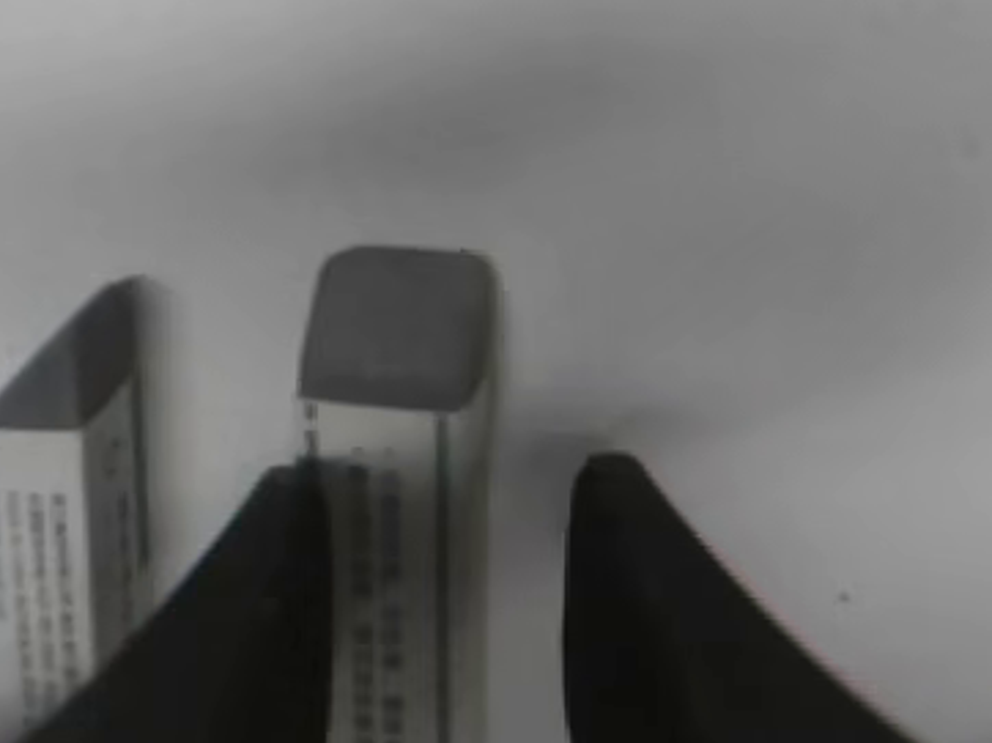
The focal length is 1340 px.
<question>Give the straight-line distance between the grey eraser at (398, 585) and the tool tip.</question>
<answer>0.2 in</answer>
